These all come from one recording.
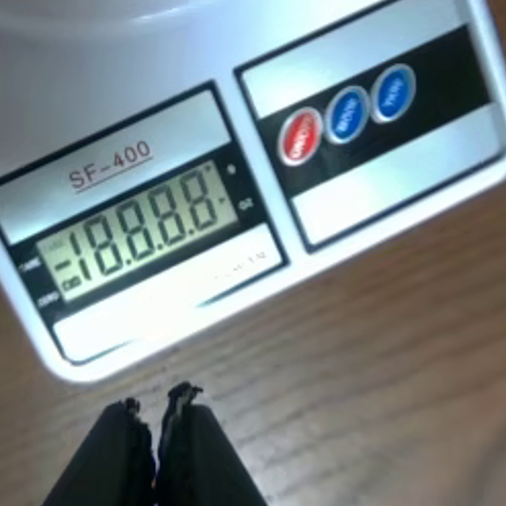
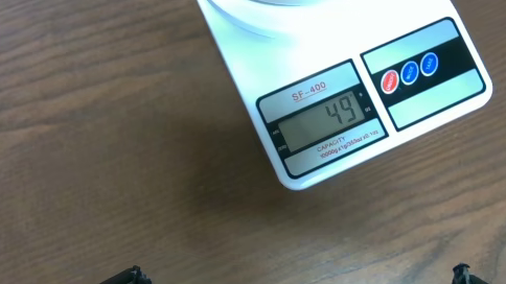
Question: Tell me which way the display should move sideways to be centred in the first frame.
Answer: Right

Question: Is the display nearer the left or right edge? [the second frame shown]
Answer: Right

